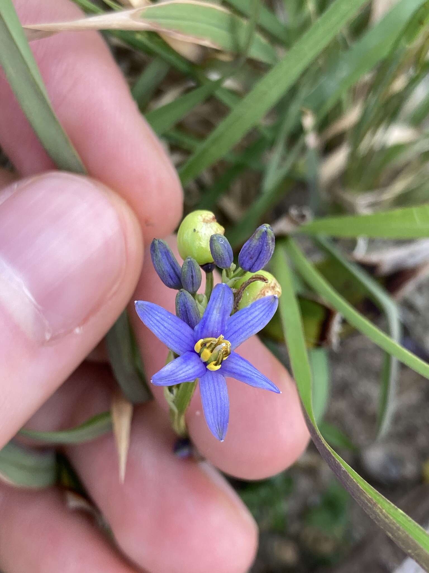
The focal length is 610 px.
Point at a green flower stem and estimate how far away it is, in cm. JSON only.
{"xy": [178, 401], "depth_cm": 6.9}
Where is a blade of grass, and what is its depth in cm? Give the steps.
Position in the image: (391, 325)
Edges: (328, 239), (388, 428)
Size in pixels = √((388 − 328)² + (428 − 239)²) = 198 px
Physical size ≈ 3.0 cm
Depth = focal length × physical size / size in pixels = 610 × 3.0 / 198 = 9.2 cm
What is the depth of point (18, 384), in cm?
7.5
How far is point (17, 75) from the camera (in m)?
0.067
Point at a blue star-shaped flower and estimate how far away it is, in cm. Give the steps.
Position in the image: (211, 350)
Edges: (214, 287), (222, 440)
Size in pixels = √((222 − 214)² + (440 − 287)²) = 153 px
Physical size ≈ 1.5 cm
Depth = focal length × physical size / size in pixels = 610 × 1.5 / 153 = 6.0 cm
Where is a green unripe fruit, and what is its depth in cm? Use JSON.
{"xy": [198, 235], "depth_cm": 6.4}
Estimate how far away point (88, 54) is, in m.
0.083
